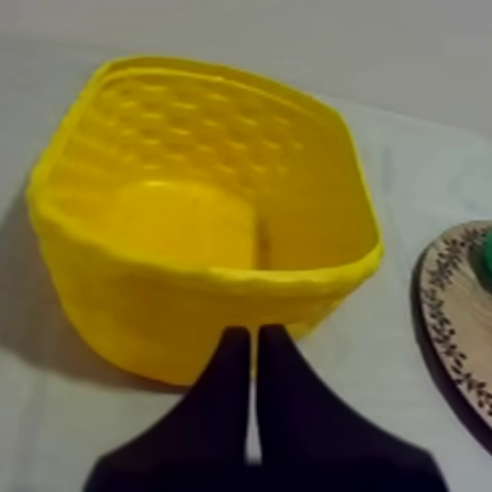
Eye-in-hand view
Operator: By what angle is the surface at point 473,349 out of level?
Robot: About 8 degrees.
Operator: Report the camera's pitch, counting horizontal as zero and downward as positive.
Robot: About 40 degrees.
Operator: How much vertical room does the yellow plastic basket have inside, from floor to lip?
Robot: About 10.4 cm.
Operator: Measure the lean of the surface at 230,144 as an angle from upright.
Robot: About 9 degrees.
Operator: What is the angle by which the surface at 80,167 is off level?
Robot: About 85 degrees.
